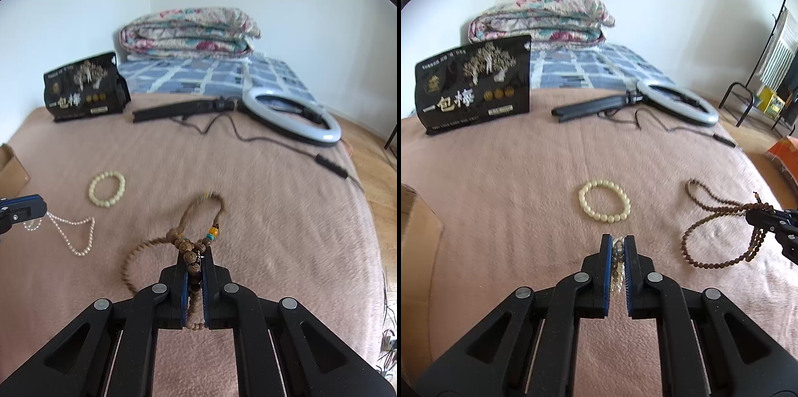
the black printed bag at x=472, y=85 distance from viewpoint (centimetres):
23
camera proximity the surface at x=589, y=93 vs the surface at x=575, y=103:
surface at x=575, y=103
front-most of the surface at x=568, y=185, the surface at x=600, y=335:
surface at x=600, y=335
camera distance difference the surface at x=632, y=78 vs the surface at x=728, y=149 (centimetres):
20
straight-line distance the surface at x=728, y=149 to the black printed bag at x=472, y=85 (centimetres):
55
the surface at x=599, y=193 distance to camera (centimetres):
23
